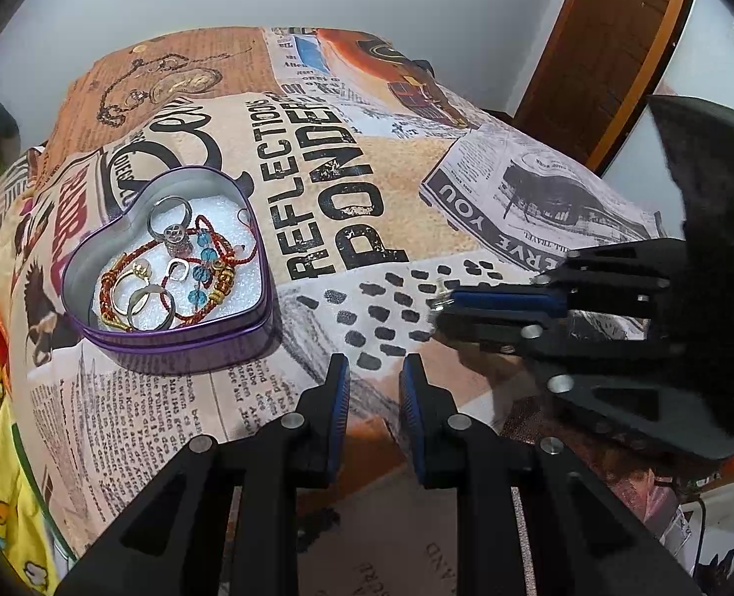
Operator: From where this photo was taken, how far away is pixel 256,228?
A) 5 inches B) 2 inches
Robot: A
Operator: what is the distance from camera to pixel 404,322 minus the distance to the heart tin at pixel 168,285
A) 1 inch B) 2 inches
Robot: B
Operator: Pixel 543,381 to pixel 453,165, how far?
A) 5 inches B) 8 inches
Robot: B
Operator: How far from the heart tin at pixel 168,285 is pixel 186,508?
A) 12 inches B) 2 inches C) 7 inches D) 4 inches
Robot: D
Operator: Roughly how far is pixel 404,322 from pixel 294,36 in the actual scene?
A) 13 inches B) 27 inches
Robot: B
